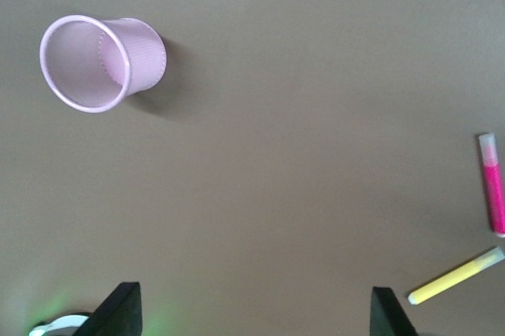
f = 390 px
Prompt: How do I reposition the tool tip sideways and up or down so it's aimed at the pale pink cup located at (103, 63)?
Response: 8 inches to the left and 6 inches up to line up with the pale pink cup located at (103, 63).

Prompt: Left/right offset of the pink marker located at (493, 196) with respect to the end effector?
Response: 10 inches to the right, more or less.

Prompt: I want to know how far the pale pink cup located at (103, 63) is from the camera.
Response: Roughly 18 inches.

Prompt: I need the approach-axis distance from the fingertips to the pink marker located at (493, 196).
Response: Close to 11 inches.

